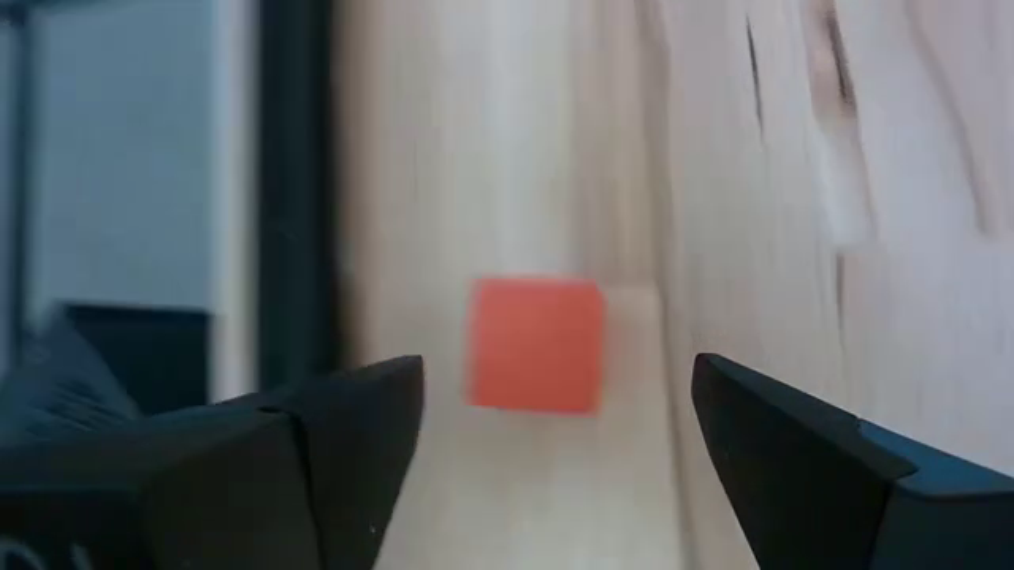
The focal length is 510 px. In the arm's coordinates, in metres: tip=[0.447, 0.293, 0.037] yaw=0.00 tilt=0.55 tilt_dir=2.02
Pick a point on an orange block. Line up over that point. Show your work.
Orange block: pixel (536, 315)
Where the gripper would land: (561, 378)
Error right in the picture ≈ -0.006 m
Error up in the picture ≈ 0.013 m
Picture right, in the arm's axes = (cos(yaw), sin(yaw)) = (cos(0.00), sin(0.00)) = (1.000, 0.000)
Picture up, in the arm's axes = (-sin(yaw), cos(yaw)) = (0.000, 1.000)
Move = error right × picture right + error up × picture up = -0.006 × (1.000, 0.000) + 0.013 × (0.000, 1.000) = (-0.006, 0.013) m
New position = tip + move = (0.447, 0.293) + (-0.006, 0.013) = (0.441, 0.306) m
Distance to move = √((-0.006)² + 0.013²) = 0.014 m
Lined up before moving (within 0.02 m)? 0.014 < 0.02, so yes
